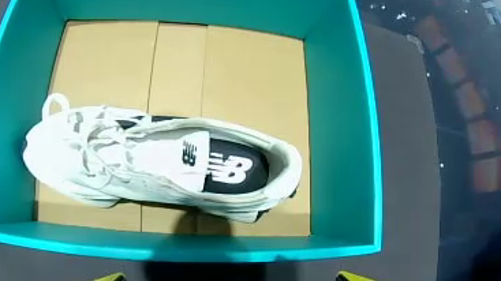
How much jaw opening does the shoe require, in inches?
2.9
